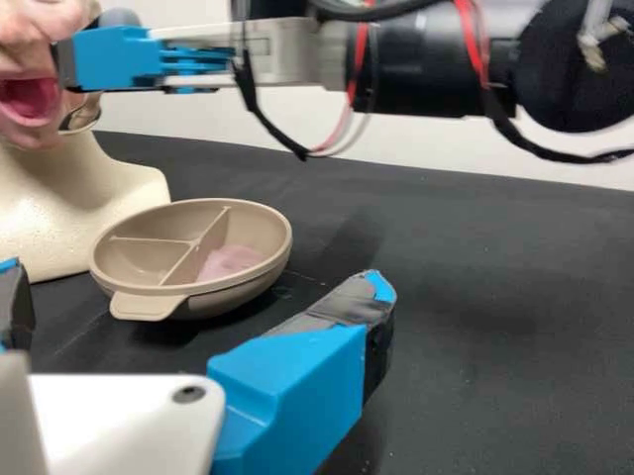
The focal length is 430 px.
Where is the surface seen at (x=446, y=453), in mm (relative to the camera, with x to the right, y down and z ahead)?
(78, 130, 262)

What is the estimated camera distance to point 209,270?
393 mm

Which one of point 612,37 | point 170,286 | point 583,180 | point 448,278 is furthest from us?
point 583,180

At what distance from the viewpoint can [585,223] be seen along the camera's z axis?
0.478 meters

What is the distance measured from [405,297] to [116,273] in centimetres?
25.2

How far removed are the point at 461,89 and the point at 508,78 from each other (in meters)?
0.023

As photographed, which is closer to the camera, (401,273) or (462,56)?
(462,56)

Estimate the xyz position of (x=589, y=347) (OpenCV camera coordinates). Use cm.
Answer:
(20.3, 8.2, 32.5)

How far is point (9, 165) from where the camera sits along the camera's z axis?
41.6 centimetres

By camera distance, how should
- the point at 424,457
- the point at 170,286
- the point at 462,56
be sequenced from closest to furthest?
the point at 462,56
the point at 424,457
the point at 170,286

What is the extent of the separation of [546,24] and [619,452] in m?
0.245

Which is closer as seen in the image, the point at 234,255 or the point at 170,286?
the point at 170,286

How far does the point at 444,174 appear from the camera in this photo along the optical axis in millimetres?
599

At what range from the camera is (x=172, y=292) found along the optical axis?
32.3 cm

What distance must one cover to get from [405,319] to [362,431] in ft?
0.357

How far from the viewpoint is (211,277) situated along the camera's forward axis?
15.16 inches

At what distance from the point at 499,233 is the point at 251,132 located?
45.8 cm

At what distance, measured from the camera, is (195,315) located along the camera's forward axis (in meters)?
0.342

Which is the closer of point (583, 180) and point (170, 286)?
point (170, 286)

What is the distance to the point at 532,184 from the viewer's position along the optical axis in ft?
1.853

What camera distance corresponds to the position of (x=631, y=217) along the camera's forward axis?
0.487 metres

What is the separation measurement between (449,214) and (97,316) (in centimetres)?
37.8

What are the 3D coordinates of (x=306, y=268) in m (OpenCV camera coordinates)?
(-0.010, 0.030, 0.422)
